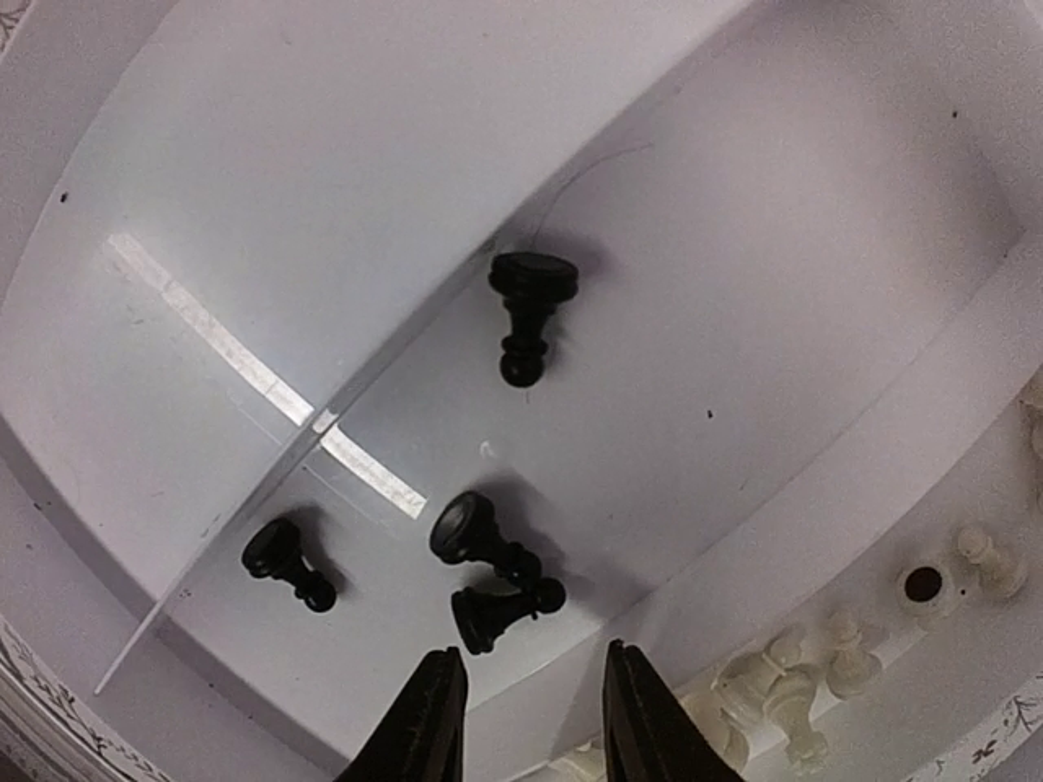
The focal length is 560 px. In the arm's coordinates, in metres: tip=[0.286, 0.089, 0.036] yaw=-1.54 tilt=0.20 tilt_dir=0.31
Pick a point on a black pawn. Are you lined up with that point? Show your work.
Black pawn: at (533, 284)
Spot straight below the gripper: (536, 600)
Error right in the picture: about 0.001 m
Error up in the picture: about 0.068 m
Picture right, in the arm's axes = (cos(yaw), sin(yaw)) = (cos(-1.54), sin(-1.54)) = (0.031, -1.000)
Picture up, in the arm's axes = (-sin(yaw), cos(yaw)) = (1.000, 0.031)
Move = error right * picture right + error up * picture up = 0.001 * (0.031, -1.000) + 0.068 * (1.000, 0.031) = (0.068, 0.001) m
Target = tip + move = (0.286, 0.089) + (0.068, 0.001) = (0.354, 0.090) m
Length of the move = sqrt(0.068^2 + 0.001^2) = 0.068 m
Lined up (within 0.02 m)? 0.068 >= 0.02, so no
